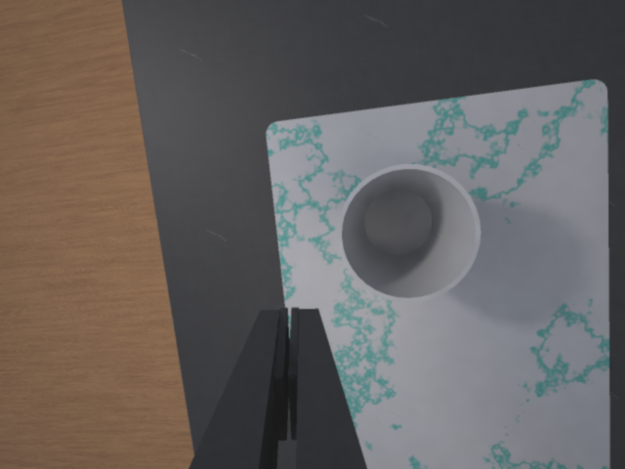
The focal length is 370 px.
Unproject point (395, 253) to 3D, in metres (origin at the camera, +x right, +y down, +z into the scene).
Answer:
(0.070, 0.016, 0.313)

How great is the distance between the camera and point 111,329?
1.441m

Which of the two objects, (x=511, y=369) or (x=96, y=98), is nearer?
(x=511, y=369)

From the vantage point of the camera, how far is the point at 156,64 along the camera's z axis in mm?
328

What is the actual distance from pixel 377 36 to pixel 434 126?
0.279ft

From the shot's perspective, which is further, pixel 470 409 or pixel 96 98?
pixel 96 98

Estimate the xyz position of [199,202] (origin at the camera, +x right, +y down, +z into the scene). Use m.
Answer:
(-0.103, -0.029, 0.338)

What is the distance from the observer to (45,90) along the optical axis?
1352 mm

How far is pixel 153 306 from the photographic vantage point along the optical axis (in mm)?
1399

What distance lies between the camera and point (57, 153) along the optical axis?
1.378m

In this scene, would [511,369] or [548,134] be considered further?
[511,369]

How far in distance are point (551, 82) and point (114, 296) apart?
4.973 feet

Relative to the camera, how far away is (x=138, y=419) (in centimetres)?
147.6

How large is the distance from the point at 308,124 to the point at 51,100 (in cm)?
146.3

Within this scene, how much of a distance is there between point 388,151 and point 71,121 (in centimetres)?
144.7

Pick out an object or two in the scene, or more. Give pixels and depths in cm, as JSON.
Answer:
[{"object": "cup", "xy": [408, 233], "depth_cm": 30.9}]

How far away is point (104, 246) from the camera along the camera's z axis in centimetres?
139.9

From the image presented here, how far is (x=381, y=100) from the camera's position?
0.303 metres
